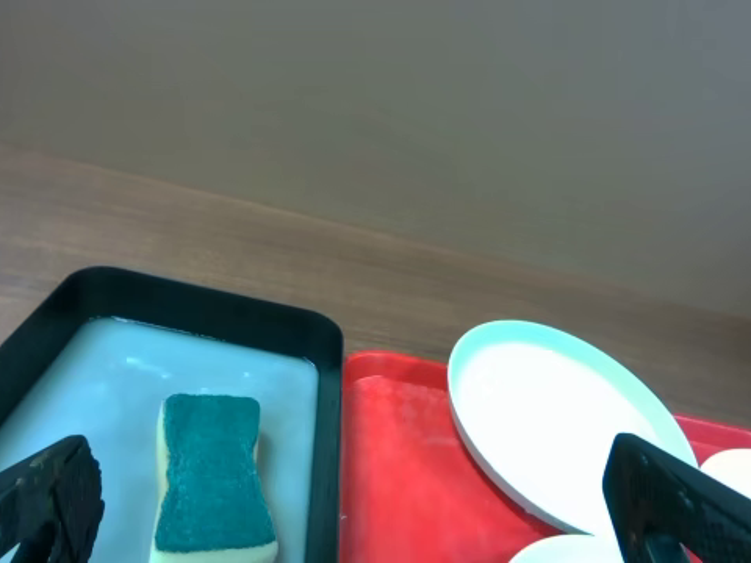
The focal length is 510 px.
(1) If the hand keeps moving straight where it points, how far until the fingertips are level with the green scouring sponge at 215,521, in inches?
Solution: 3.4 in
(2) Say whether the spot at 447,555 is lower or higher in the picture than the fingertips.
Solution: lower
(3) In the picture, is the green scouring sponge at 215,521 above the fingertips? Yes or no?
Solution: no
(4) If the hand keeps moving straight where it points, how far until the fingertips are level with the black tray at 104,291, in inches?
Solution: 9.6 in
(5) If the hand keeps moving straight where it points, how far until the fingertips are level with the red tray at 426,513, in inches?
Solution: 5.4 in
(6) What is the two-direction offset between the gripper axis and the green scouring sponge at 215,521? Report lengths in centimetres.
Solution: 6.2 cm to the left / 12.5 cm down
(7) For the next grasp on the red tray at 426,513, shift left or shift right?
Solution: right
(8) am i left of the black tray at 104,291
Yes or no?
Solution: no
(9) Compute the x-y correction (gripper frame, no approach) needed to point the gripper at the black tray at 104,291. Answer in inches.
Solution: 6.9 in to the left / 3.5 in down
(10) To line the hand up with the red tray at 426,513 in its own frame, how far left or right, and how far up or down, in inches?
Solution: 1.7 in to the right / 7.1 in down
